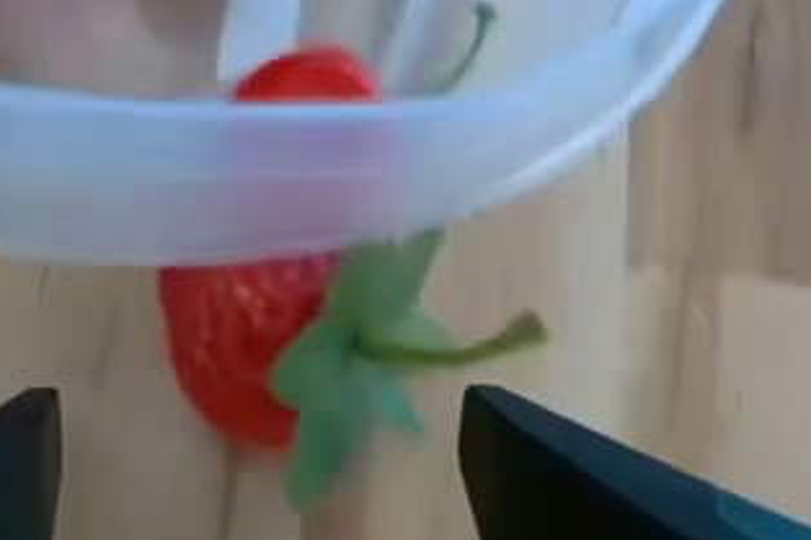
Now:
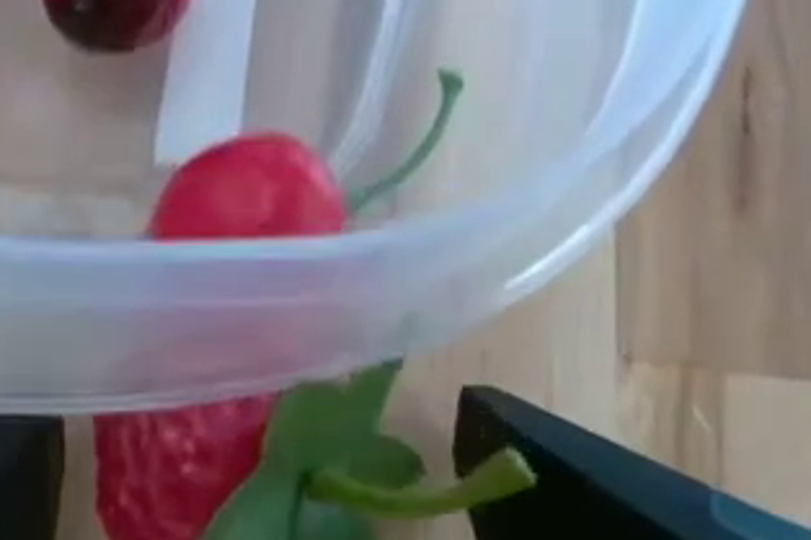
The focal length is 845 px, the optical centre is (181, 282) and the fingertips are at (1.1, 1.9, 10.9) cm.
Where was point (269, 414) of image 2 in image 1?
[327, 276]
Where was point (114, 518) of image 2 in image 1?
[187, 369]
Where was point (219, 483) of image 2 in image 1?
[284, 335]
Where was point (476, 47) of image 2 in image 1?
out of view
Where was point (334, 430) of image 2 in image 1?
[380, 296]
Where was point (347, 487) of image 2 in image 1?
[392, 346]
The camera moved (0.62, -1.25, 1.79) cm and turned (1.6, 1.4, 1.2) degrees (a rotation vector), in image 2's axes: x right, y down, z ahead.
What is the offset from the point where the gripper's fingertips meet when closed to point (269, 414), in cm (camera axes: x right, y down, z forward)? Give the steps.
Match in image 1: (327, 276)
Lens distortion: small
Corrected for the turn = (327, 276) rotated by (-1.6, -1.4, -1.2) degrees = (306, 297)
Parallax in y = 297 - 414 = -117 px
Pixels from centre = 297 - 282 = 15 px
Depth = (focal length * move down - pixels from centre * move ahead) / parallax = (845 * (-1.25) - 15 * 1.79) / (-117) = (-1056.25 - 26.85) / (-117) = -1083.1 / (-117) = 9.3 cm
Right of the camera = (x - centre x) * depth / focal length = (269 - 181) * 9.3 / 845 = 1.0 cm
Down from the camera = (y - centre y) * depth / focal length = (414 - 282) * 9.3 / 845 = 1.5 cm
Offset = (right, down, depth) - fingertips = (1.0, 1.5, 9.3) - (1.1, 1.9, 10.9) = (-0.1, -0.4, -1.6) cm
Would the fingertips close on that exact spot? yes
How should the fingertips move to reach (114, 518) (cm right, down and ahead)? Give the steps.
Match in image 1: (187, 369)
Lens distortion: small
Corrected for the turn = (187, 369) rotated by (-1.6, -1.4, -1.2) degrees = (168, 393)
Parallax in y = 393 - 518 = -125 px
Pixels from centre = 393 - 282 = 111 px
Depth = (focal length * move down - pixels from centre * move ahead) / parallax = (845 * (-1.25) - 111 * 1.79) / (-125) = (-1056.25 - 198.69) / (-125) = -1254.94 / (-125) = 10.0 cm
Right of the camera = (x - centre x) * depth / focal length = (114 - 181) * 10.0 / 845 = -0.8 cm
Down from the camera = (y - centre y) * depth / focal length = (518 - 282) * 10.0 / 845 = 2.8 cm
Offset = (right, down, depth) - fingertips = (-0.8, 2.8, 10.0) - (1.1, 1.9, 10.9) = (-1.9, 0.9, -0.9) cm
Would the fingertips close on that exact spot? yes
